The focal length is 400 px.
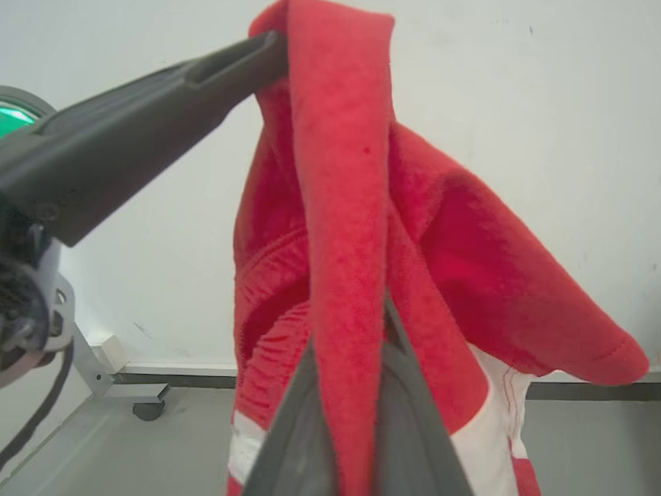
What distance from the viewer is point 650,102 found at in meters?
0.432

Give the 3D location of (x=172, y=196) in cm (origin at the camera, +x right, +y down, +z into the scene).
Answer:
(-27.7, -9.1, 74.6)

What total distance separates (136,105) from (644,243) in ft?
1.980

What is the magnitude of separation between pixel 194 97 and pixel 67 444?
1.013m

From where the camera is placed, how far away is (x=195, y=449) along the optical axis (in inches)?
30.45

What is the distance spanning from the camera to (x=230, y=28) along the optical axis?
1.934 ft

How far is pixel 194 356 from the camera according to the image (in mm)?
905

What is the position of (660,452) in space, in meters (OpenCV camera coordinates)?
(0.469, 0.290, 0.479)

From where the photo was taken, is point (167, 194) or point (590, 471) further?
point (167, 194)

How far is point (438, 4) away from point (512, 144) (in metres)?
0.191

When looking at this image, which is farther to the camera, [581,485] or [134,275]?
[134,275]

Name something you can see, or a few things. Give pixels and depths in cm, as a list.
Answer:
- castor [146,410]: 87.6 cm

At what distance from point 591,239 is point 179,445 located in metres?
0.833

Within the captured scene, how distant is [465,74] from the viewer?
499 millimetres

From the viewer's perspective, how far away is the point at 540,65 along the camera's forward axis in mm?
464

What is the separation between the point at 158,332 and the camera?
2.997 ft

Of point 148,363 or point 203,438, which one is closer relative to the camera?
point 203,438

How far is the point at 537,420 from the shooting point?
1.959 ft
